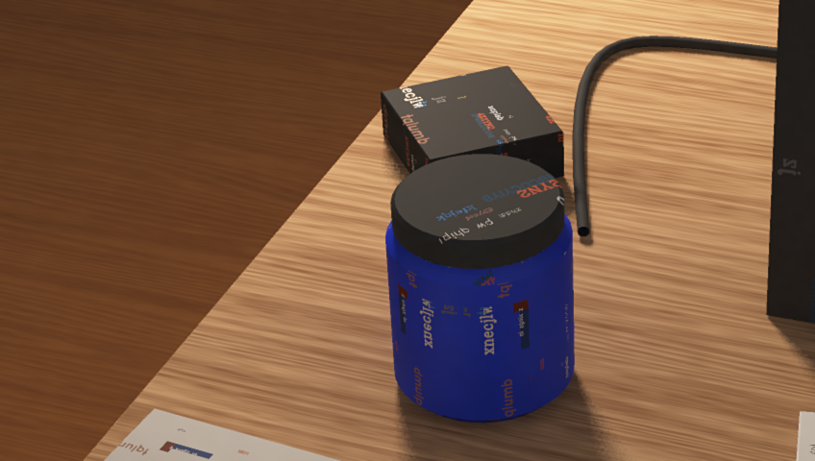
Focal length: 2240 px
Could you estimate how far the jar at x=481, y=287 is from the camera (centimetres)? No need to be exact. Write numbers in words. ninety-seven centimetres
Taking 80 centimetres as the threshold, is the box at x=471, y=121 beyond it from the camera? yes
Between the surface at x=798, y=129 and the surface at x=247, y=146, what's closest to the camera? the surface at x=798, y=129
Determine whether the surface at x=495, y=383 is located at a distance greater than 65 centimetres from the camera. yes
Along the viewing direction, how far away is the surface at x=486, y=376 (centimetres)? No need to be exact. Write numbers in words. ninety-nine centimetres
